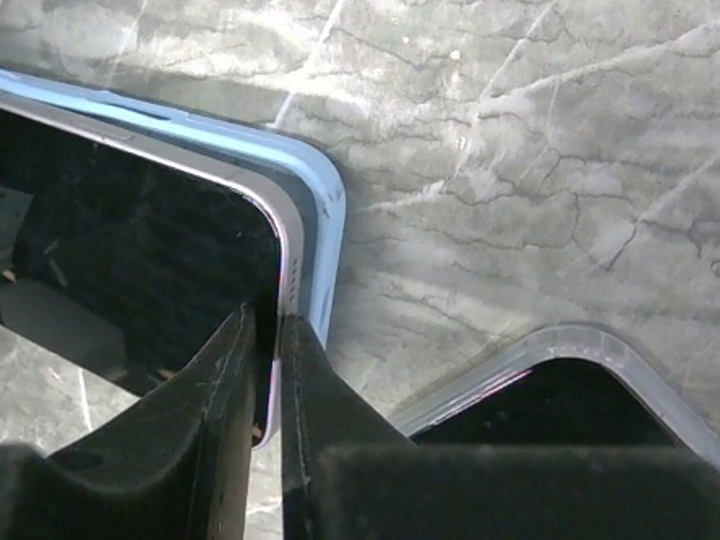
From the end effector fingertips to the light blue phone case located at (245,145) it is 4.0 cm.
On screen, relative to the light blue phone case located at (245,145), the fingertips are lower.
